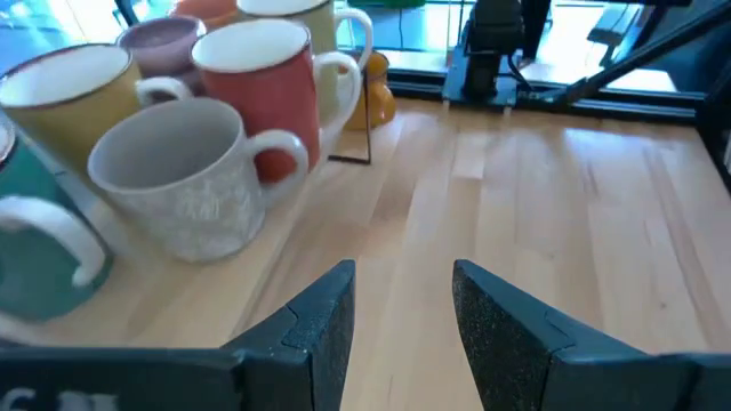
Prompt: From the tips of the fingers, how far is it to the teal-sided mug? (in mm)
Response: 253

